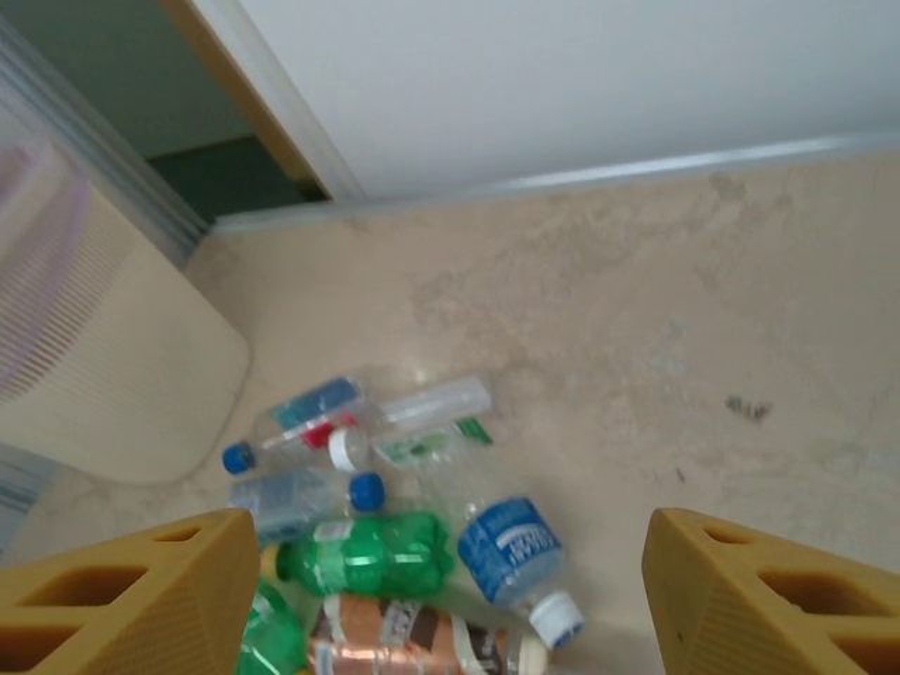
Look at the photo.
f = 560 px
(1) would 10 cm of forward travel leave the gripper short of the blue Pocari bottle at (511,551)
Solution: yes
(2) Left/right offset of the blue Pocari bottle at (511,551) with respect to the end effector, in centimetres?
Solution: right 4.0 cm
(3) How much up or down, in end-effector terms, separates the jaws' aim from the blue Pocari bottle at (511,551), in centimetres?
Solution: down 22.1 cm
